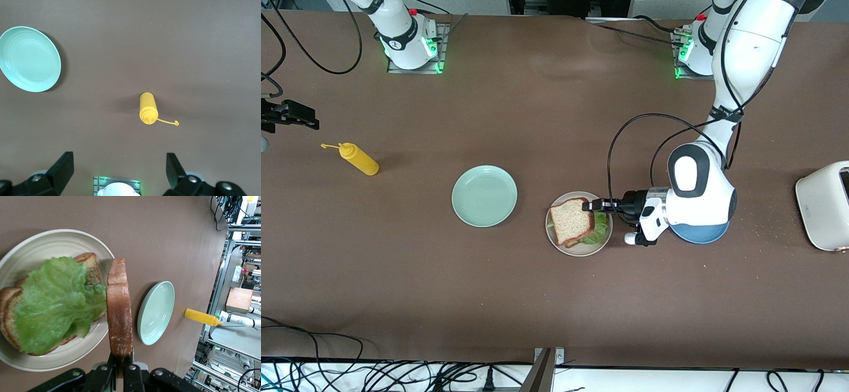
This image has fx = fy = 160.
Input: Say the depth of the crinkly green lettuce leaf seen at column 57, row 302.
Output: ~19 cm
Input: Say the depth of pixel column 106, row 236.
Output: ~28 cm
Input: Say the depth of pixel column 79, row 364.
Output: ~30 cm
Input: Say the depth of the slice seen at column 119, row 314.
Output: ~13 cm
Input: Say the depth of pixel column 192, row 228.
Output: ~58 cm
Input: Say the depth of pixel column 36, row 313.
Output: ~17 cm
Input: What's the camera's distance to pixel column 131, row 370?
Output: ~11 cm
